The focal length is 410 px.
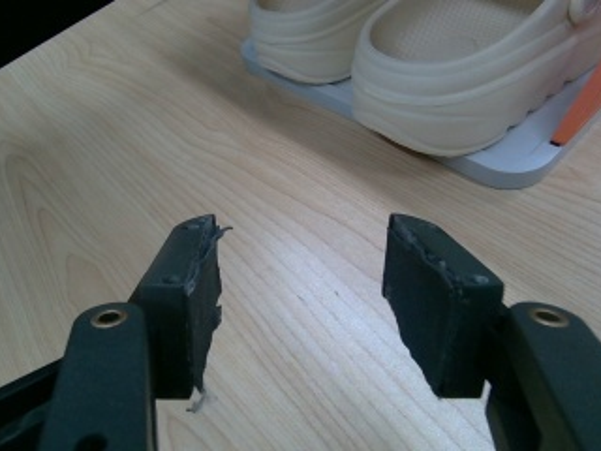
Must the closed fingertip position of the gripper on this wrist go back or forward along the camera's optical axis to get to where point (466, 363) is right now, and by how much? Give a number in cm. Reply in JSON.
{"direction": "back", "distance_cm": 3.5}

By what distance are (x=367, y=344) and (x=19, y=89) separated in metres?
0.416

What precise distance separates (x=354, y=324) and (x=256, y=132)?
0.499 feet

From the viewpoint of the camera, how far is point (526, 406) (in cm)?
6.4

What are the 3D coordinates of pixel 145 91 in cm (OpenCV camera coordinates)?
(-13.2, -11.4, 33.7)

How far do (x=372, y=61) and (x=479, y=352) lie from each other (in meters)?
0.159

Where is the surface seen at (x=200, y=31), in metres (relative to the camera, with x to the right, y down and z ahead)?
(-0.096, -0.186, 0.382)

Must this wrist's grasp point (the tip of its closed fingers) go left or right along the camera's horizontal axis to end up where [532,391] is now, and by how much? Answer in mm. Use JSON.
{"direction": "right", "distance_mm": 32}

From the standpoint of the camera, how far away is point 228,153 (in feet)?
0.896

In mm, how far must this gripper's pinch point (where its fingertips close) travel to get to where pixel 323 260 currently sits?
100

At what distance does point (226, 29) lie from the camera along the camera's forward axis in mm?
374

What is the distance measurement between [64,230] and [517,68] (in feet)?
0.896

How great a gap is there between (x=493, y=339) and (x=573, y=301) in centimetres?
13.4

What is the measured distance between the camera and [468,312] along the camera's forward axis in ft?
0.242

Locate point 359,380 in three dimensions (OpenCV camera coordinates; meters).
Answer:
(0.025, 0.065, 0.174)

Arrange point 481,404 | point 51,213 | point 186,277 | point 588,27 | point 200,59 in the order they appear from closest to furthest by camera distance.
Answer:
point 186,277 < point 481,404 < point 588,27 < point 51,213 < point 200,59

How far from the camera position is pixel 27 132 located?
1.106ft

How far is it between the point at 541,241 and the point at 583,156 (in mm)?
60

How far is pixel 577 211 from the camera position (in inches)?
8.03

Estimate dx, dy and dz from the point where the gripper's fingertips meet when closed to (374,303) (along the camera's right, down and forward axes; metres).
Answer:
(0.034, 0.030, 0.081)

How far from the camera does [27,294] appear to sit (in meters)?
0.233

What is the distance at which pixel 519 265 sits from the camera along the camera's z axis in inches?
7.59

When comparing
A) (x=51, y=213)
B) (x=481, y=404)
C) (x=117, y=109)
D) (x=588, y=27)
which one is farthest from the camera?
(x=117, y=109)

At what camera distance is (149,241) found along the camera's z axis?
240 mm

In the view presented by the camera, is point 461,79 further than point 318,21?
No

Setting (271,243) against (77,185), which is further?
(77,185)

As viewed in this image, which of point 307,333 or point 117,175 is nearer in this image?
point 307,333
